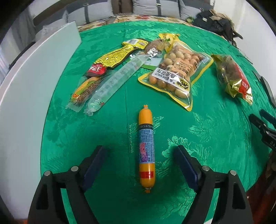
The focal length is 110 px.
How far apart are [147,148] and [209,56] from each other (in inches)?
8.38

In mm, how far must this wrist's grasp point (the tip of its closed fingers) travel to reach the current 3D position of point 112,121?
47

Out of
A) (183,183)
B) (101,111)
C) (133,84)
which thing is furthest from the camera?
(133,84)

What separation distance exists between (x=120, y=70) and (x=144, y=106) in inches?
2.74

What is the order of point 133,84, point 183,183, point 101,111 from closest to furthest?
point 183,183, point 101,111, point 133,84

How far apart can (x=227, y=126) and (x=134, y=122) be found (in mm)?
151

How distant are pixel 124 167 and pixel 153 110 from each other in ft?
0.27

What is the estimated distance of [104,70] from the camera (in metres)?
0.16

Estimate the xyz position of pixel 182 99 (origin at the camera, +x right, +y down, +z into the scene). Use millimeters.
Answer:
(61, -28, 142)

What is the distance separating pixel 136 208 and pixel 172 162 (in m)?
0.07

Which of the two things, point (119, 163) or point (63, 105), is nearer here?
point (119, 163)

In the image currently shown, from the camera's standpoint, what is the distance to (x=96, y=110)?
0.13 metres

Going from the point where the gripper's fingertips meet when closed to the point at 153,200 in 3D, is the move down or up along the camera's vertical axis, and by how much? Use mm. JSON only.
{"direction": "down", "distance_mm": 58}

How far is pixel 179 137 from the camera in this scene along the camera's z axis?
125 millimetres

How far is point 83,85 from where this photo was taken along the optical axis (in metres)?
0.14

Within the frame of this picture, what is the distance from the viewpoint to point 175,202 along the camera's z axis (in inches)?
3.53

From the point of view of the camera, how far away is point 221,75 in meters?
0.16

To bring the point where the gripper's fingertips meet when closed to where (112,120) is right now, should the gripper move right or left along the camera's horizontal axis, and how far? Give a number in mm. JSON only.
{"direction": "left", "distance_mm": 35}

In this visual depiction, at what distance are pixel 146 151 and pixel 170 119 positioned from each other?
0.181ft

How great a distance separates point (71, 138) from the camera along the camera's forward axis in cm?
12.4

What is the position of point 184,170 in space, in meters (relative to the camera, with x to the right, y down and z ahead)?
(0.041, 0.047, 0.082)

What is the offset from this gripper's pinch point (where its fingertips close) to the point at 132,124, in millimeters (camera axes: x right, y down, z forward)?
(-8, -27, 2)

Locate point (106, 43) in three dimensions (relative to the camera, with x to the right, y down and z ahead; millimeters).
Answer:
(-95, -216, 241)

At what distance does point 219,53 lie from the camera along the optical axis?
0.800 ft

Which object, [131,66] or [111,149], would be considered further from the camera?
[131,66]

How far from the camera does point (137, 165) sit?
0.366ft

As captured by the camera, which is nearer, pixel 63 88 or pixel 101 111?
pixel 101 111
